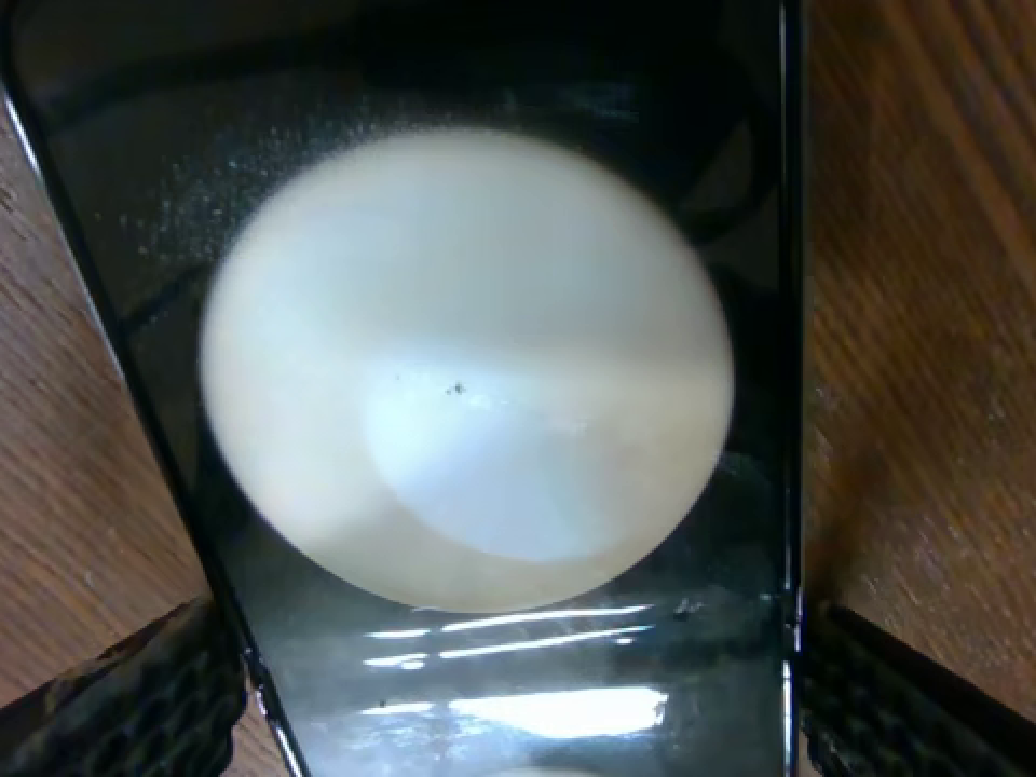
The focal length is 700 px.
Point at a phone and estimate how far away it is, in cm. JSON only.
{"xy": [182, 98], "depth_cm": 6.5}
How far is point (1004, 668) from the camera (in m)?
0.10
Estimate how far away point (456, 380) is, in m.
0.07
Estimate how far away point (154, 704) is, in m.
0.07
